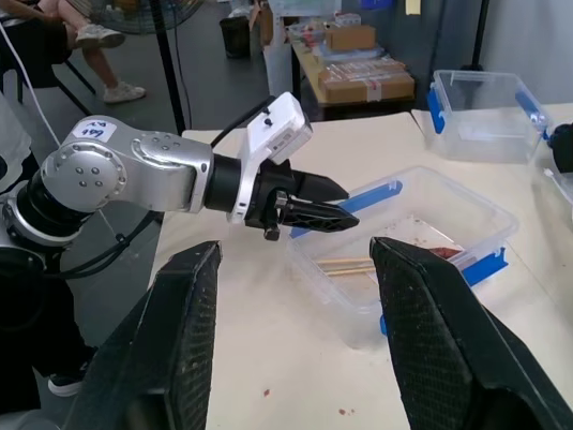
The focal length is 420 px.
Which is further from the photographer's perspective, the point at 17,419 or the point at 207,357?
the point at 17,419

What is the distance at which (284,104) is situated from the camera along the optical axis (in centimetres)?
33.5

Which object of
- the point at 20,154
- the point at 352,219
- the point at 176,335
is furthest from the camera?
the point at 20,154

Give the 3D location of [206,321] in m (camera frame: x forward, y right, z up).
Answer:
(0.077, -0.015, -0.019)

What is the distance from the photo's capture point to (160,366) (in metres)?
0.06

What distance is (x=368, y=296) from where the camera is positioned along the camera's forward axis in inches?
15.87

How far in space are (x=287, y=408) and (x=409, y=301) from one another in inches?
11.12

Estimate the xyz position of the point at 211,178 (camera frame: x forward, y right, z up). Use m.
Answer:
(0.340, -0.060, 0.029)

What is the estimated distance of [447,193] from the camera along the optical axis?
467 mm

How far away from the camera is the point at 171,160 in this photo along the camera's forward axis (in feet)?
1.05

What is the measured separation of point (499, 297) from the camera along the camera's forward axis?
0.41 meters

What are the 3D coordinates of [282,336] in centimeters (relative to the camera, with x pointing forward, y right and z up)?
(37.4, -0.4, -10.6)

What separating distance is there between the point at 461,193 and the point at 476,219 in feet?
0.10

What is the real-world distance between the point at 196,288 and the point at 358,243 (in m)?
0.40

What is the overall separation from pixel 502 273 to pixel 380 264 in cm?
38.9

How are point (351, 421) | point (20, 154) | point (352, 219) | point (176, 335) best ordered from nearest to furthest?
point (176, 335), point (351, 421), point (352, 219), point (20, 154)

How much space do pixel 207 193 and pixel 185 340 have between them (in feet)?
0.94

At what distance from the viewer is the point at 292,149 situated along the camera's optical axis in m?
0.34

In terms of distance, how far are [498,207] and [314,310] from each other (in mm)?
205

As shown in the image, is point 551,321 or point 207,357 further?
point 551,321

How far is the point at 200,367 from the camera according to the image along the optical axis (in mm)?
72

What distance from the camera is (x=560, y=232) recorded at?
479 millimetres

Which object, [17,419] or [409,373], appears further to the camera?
[17,419]
